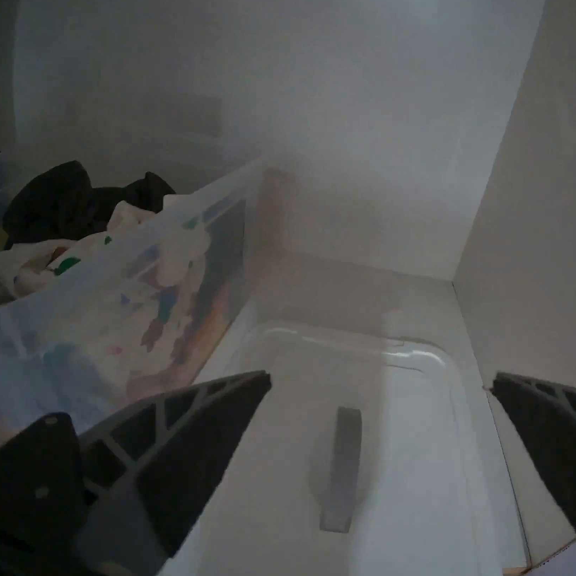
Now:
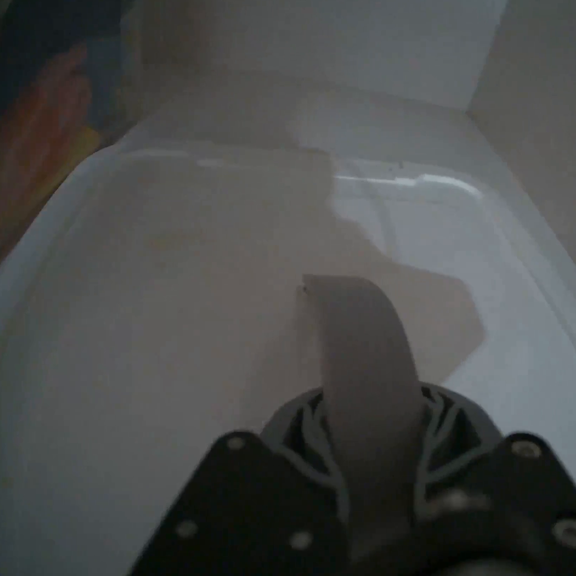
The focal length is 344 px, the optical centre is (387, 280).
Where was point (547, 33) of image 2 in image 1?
[492, 250]
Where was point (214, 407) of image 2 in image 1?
[294, 473]
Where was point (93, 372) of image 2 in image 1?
[244, 456]
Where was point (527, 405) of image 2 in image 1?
[430, 487]
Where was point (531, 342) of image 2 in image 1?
[443, 456]
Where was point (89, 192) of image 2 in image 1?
[226, 359]
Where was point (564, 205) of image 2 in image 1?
[491, 369]
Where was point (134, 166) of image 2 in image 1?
[248, 343]
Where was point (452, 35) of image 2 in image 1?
[440, 236]
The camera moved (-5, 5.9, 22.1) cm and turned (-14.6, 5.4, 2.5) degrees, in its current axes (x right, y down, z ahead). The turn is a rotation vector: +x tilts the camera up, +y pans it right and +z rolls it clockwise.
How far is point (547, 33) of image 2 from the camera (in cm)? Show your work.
In image 1: (492, 250)
Lens distortion: too large to triangulate
Estimated depth ≈ 31.0 cm
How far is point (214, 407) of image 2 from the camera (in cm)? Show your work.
In image 1: (294, 473)
Lens distortion: too large to triangulate
Estimated depth ≈ 12.4 cm
